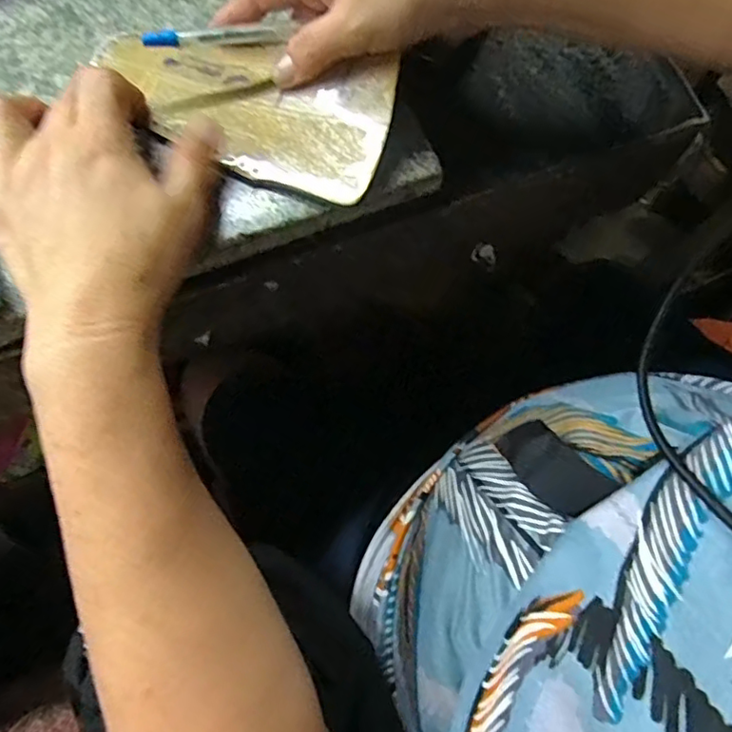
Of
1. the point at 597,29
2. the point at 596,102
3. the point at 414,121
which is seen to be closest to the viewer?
the point at 597,29

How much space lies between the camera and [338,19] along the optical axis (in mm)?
276

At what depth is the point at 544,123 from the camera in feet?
1.157

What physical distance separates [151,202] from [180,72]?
4.56 inches

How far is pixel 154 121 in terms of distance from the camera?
307 mm

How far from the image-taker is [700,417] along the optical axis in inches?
13.19

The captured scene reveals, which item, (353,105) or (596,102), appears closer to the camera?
(353,105)

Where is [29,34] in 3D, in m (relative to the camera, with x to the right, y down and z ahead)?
(-0.189, -0.186, 0.325)

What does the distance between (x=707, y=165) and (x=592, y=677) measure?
101.8cm

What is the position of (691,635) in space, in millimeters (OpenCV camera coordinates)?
(112, 93, 200)

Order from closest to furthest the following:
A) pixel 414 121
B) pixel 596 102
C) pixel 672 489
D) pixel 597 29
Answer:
pixel 672 489
pixel 597 29
pixel 414 121
pixel 596 102

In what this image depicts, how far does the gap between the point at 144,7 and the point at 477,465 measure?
0.338 meters

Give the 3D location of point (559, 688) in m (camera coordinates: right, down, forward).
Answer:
(0.066, 0.110, 0.196)

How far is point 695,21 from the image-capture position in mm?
262

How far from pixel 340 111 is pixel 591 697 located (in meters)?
0.283

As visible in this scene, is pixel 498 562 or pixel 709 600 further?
pixel 498 562

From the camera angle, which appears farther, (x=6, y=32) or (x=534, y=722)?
(x=6, y=32)

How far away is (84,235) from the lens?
0.768ft

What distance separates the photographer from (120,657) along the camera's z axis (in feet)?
0.702

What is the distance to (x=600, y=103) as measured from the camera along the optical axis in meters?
0.357

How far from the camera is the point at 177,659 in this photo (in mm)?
214

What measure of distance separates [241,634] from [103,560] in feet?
0.201

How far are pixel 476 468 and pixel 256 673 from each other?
7.15 inches
